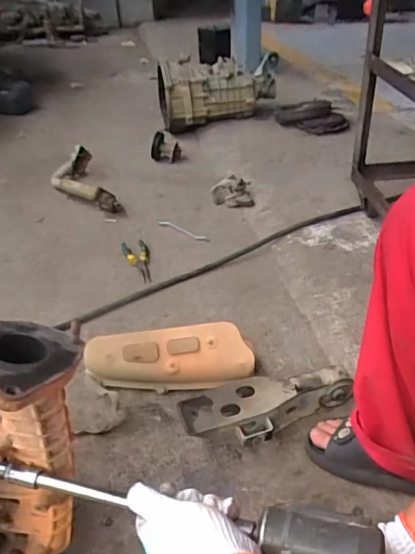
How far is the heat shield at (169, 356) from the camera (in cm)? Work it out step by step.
Edge pixels: (86, 371), (252, 350)
Actual span across the line of sight ≈ 32.5 cm
Span in the image = √((252 - 86)² + (371 - 350)²) = 167 px
Focal length ≈ 480 px
Distance from the camera = focal length · actual span / span in the image = 480 · 32.5 / 167 = 93.4 cm
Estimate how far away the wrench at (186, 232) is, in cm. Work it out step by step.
Edge pixels: (158, 220), (208, 241)
Actual span across the line of sight ≈ 16.0 cm
Span in the image = √((208 - 158)² + (241 - 220)²) = 54 px
Distance from the camera = focal length · actual span / span in the image = 480 · 16.0 / 54 = 142.2 cm
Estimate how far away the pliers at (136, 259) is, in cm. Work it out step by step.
Edge pixels: (139, 240), (146, 282)
Actual span across the line of sight ≈ 11.6 cm
Span in the image = √((146 - 139)² + (282 - 240)²) = 43 px
Distance from the camera = focal length · actual span / span in the image = 480 · 11.6 / 43 = 129.5 cm
